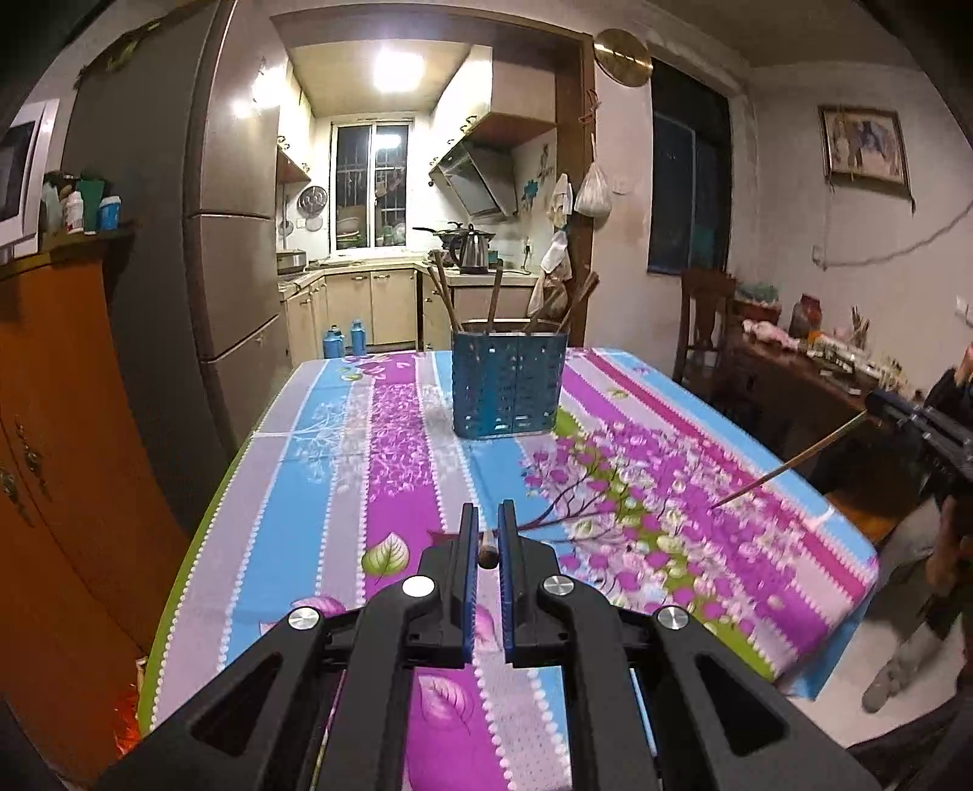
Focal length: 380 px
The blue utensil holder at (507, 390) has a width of 14.6 cm.
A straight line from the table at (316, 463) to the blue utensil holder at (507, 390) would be 26.0 cm long.
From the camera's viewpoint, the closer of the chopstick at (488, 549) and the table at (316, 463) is the chopstick.
